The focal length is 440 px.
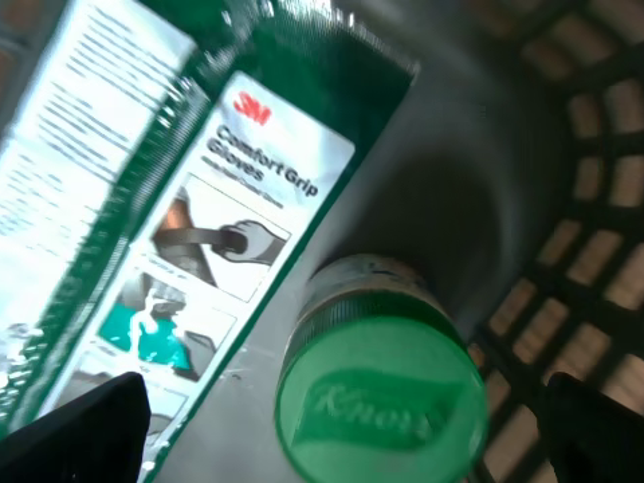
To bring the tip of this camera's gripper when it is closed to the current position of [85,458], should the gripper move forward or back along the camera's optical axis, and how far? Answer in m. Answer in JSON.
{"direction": "back", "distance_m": 0.019}

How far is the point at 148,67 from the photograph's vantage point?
0.600 feet

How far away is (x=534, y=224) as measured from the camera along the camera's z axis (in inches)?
7.57

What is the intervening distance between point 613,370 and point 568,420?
0.063 metres

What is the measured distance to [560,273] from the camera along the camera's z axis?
0.169 meters

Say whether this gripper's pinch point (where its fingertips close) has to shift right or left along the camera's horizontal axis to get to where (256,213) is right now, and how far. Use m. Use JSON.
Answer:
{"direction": "left", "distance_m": 0.032}

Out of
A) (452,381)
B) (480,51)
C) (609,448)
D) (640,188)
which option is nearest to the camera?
(609,448)

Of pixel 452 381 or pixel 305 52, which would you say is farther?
pixel 305 52

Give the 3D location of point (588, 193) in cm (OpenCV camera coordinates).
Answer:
(10.9, -1.9, 17.2)

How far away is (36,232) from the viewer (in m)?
0.196

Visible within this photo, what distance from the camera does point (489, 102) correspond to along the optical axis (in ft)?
0.610

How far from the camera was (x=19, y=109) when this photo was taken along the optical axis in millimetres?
187

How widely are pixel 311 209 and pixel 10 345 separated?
0.153 m

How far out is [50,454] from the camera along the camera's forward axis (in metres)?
0.067

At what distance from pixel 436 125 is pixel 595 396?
13.9 centimetres

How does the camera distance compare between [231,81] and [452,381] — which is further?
[231,81]

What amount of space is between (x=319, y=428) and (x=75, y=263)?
0.462 feet

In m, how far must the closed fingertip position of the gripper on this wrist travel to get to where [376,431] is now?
0.029

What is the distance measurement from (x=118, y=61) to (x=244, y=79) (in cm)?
5.2

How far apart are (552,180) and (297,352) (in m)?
0.139

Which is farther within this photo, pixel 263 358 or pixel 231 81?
pixel 263 358

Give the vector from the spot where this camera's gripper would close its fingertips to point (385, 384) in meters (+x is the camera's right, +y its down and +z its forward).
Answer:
(0.014, 0.005, 0.021)

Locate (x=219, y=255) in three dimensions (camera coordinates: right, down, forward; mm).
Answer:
(-46, 6, 198)

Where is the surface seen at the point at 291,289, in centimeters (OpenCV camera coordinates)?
(-1.4, 2.2, 20.7)

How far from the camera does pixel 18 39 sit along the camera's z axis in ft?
0.579

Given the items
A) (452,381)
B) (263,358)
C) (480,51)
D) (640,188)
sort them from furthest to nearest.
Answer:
(263,358), (480,51), (640,188), (452,381)

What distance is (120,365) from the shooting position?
0.206 metres
